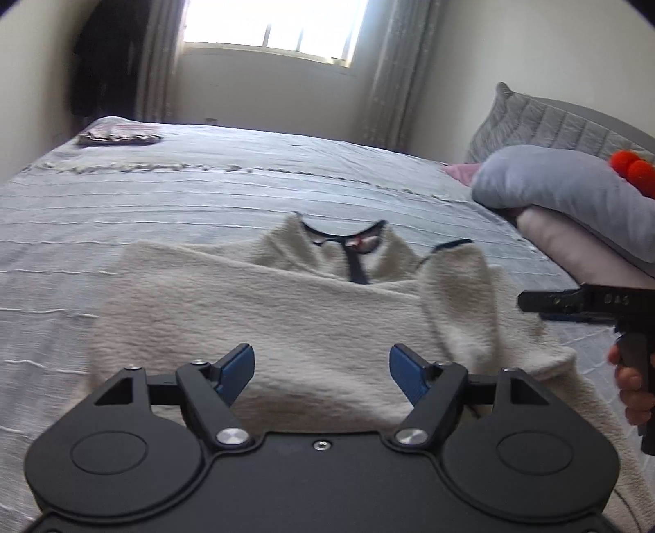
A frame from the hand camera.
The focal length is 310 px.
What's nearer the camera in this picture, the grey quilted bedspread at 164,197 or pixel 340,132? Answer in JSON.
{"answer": "grey quilted bedspread at 164,197"}

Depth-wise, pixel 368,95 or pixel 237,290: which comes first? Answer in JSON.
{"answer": "pixel 237,290"}

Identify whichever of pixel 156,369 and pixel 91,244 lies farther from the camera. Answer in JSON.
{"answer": "pixel 91,244"}

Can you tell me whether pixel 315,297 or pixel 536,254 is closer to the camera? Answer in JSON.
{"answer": "pixel 315,297"}

